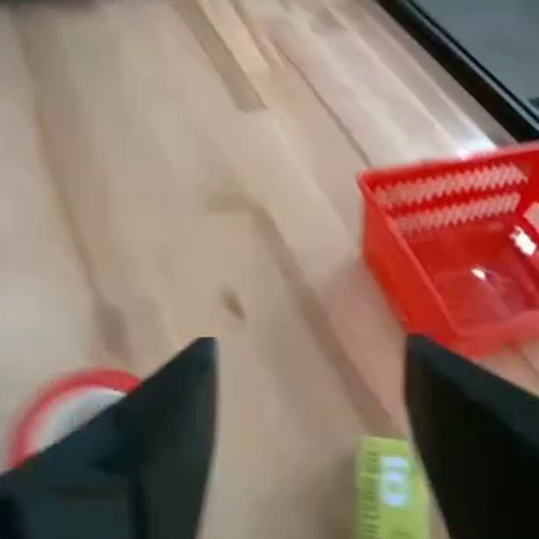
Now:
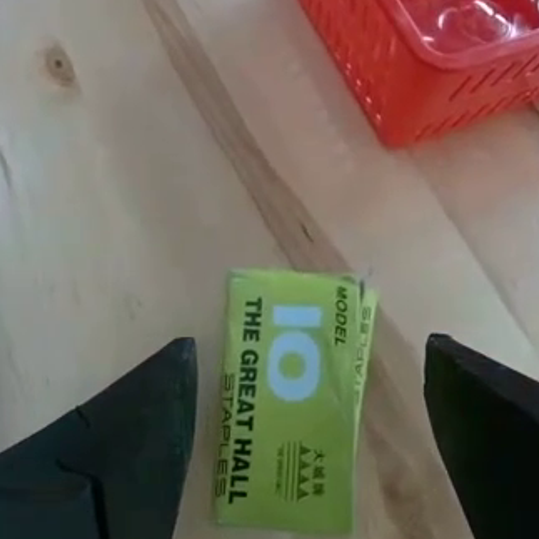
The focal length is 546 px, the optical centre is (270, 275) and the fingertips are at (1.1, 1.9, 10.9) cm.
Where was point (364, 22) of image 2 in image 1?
[416, 297]
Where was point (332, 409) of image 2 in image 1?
[415, 511]
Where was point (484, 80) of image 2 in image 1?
[486, 340]
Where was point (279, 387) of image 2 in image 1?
[388, 499]
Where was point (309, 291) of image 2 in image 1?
[398, 448]
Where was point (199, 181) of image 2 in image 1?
[318, 381]
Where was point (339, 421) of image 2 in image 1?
[419, 518]
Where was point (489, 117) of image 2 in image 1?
[489, 352]
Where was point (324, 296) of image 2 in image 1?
[406, 451]
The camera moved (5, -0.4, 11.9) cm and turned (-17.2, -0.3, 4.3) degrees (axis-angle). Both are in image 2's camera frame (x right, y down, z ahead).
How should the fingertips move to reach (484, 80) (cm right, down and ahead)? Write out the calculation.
In image 1: (486, 340)
Lens distortion: small
Corrected for the turn = (486, 340) rotated by (17.2, 0.3, -4.3) degrees = (490, 158)
Parallax in y = 158 - 80 = 78 px
Pixels from centre = 158 - 275 = -117 px
Depth = (focal length * move down - pixels from centre * move ahead) / parallax = (546 * (-0.4) - (-117) * 11.9) / 78 = (-218.4 - (-1392.3)) / 78 = 1173.9 / 78 = 15.1 cm
Right of the camera = (x - centre x) * depth / focal length = (484 - 270) * 15.1 / 546 = 5.9 cm
Down from the camera = (y - centre y) * depth / focal length = (80 - 275) * 15.1 / 546 = -5.4 cm
Offset = (right, down, depth) - fingertips = (5.9, -5.4, 15.1) - (1.1, 1.9, 10.9) = (4.8, -7.3, 4.2) cm
Is that point where the fingertips would close? no
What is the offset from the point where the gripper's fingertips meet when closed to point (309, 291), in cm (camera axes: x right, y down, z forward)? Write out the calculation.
In image 1: (398, 448)
Lens distortion: small
Corrected for the turn = (398, 448) rotated by (17.2, 0.3, -4.3) degrees = (401, 269)
Parallax in x = 401 - 309 = 92 px
Pixels from centre = 401 - 270 = 131 px
Depth = (focal length * move right - pixels from centre * move ahead) / parallax = (546 * 5 - 131 * 11.9) / 92 = (2730 - 1558.9) / 92 = 1171.1 / 92 = 12.7 cm
Right of the camera = (x - centre x) * depth / focal length = (309 - 270) * 12.7 / 546 = 0.9 cm
Down from the camera = (y - centre y) * depth / focal length = (291 - 275) * 12.7 / 546 = 0.4 cm
Offset = (right, down, depth) - fingertips = (0.9, 0.4, 12.7) - (1.1, 1.9, 10.9) = (-0.2, -1.5, 1.8) cm
Is that point where the fingertips would close? no
